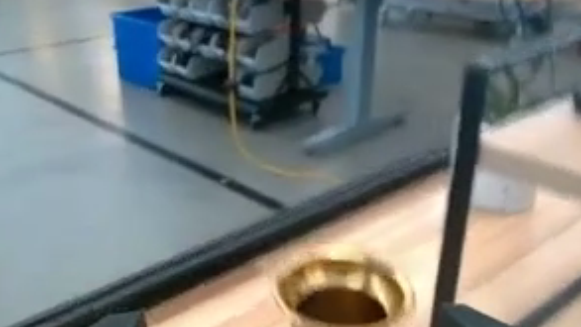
Tell me: pixel (294,123) or pixel (254,316), which is nearer the camera? pixel (254,316)
Is pixel (274,56) more than 6.1 feet from where the picture was taken? Answer yes or no. yes
which is nearer, pixel (181,92) or pixel (225,175) pixel (225,175)
Going by depth from the camera, is pixel (342,106) the nearer one relative to pixel (52,201)? Answer yes or no. no
